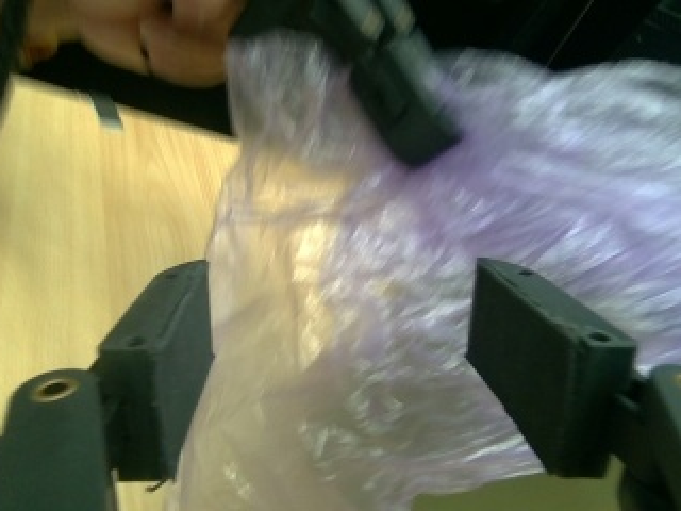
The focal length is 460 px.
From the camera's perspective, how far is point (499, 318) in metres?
0.090

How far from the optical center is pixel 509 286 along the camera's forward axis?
87 millimetres

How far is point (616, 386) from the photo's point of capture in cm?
6.9

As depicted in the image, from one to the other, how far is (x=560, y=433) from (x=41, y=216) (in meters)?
0.335

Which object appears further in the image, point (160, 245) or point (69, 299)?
point (160, 245)

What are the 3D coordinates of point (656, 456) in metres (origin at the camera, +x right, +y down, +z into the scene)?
(0.038, 0.024, 0.059)

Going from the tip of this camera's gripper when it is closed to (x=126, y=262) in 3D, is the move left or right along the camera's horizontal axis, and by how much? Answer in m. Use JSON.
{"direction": "left", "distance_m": 0.150}

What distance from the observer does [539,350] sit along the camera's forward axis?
77 mm

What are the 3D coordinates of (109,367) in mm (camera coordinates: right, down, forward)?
(-32, 16, 61)

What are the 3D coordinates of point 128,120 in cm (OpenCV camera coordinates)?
(-21.1, -13.5, 44.3)

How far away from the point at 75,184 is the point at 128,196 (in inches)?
1.59

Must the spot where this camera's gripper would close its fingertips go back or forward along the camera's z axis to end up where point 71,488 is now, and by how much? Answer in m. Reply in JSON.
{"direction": "back", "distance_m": 0.071}

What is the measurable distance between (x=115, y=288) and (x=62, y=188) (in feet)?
0.332

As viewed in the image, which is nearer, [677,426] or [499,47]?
[677,426]

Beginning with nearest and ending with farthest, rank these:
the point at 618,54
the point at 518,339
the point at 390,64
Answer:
1. the point at 518,339
2. the point at 390,64
3. the point at 618,54

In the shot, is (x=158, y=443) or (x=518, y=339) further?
(x=518, y=339)

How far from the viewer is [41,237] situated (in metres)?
0.289

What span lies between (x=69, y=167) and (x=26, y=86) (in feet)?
0.382

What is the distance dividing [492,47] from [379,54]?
4.671 feet

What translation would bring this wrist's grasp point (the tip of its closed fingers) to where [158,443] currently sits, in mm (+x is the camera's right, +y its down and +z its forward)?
(-24, 20, -49)

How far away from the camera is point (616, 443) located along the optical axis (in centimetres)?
7.0

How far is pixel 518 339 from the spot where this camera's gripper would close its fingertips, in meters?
0.044

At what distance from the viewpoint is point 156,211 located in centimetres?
36.8

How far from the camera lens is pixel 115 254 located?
314mm

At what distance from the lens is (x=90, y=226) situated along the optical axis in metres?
0.318

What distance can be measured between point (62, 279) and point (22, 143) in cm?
14.3

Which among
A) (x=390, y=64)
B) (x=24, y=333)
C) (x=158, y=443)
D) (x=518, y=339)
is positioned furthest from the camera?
(x=24, y=333)
